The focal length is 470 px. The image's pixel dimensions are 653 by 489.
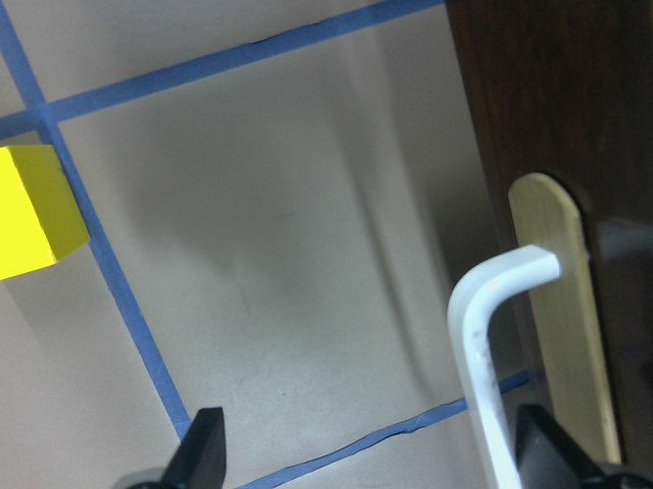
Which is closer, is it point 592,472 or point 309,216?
point 592,472

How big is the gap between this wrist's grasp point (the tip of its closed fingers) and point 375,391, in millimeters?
141

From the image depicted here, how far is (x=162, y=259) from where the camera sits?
0.839 feet

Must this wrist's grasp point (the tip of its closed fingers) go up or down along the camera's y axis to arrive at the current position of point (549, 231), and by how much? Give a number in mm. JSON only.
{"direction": "up", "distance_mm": 62}

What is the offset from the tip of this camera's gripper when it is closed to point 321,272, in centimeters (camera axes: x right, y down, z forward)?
(-1.7, -4.2, 11.4)

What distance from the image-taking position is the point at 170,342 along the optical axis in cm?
26.6

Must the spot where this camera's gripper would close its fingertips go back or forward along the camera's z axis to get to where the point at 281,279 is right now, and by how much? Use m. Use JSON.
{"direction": "forward", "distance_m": 0.110}

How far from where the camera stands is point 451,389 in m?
0.31

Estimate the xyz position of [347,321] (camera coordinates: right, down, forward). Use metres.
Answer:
(0.011, 0.045, 0.283)

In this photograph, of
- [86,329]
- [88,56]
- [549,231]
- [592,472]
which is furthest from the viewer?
[86,329]

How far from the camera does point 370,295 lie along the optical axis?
0.28 m

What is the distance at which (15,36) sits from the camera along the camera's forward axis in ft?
0.73

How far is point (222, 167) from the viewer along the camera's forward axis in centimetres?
25.2

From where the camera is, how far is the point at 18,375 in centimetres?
25.3

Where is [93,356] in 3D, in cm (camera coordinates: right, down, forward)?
(-12.9, 6.0, 25.9)

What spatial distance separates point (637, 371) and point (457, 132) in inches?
6.97

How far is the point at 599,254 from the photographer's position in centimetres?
12.5

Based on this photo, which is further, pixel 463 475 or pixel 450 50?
pixel 463 475

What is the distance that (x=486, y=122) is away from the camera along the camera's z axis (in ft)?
0.51

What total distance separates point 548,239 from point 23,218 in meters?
0.20

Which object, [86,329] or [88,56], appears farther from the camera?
[86,329]

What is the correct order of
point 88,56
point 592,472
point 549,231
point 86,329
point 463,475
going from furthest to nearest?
point 463,475 > point 86,329 > point 88,56 > point 549,231 > point 592,472

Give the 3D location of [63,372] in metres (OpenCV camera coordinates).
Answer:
(-0.145, 0.069, 0.258)

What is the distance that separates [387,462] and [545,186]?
0.773ft

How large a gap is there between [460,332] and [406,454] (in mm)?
213

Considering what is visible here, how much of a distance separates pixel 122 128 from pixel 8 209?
0.07 metres

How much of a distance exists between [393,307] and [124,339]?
0.506 ft
